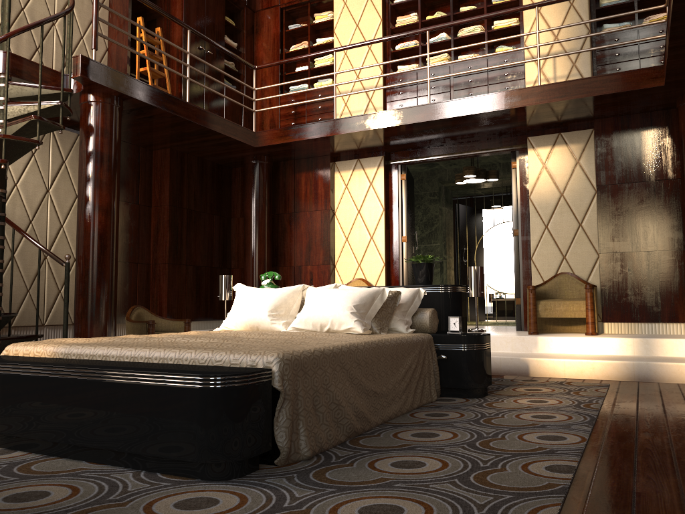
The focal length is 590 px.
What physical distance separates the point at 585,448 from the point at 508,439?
28 cm

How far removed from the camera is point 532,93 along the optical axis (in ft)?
16.4

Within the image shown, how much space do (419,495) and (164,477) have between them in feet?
2.59

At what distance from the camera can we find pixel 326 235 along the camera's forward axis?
6.52 m

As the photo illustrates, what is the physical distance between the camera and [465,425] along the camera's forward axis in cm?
261

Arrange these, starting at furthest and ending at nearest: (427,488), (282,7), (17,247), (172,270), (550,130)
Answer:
(282,7), (172,270), (550,130), (17,247), (427,488)

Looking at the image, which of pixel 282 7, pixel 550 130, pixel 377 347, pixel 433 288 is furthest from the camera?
pixel 282 7

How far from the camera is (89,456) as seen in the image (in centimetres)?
203

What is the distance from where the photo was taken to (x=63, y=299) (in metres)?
5.31

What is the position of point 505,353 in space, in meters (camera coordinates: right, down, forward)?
(1.32, 0.78, 4.80)

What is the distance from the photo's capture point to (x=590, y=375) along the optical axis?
422 centimetres

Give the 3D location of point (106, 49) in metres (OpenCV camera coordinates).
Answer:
(-2.33, -2.04, 5.86)

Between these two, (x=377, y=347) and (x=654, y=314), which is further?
(x=654, y=314)

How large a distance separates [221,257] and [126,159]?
155cm

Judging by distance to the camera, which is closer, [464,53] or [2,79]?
[2,79]

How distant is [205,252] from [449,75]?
3249 mm

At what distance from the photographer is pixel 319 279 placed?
257 inches

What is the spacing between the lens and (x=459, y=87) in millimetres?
6126

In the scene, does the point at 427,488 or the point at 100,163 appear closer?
the point at 427,488

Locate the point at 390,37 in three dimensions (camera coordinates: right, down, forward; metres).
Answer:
(0.46, -2.09, 5.66)

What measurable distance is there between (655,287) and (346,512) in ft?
14.6

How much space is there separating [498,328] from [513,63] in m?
2.75

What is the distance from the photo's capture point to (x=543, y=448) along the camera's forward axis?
2185 mm
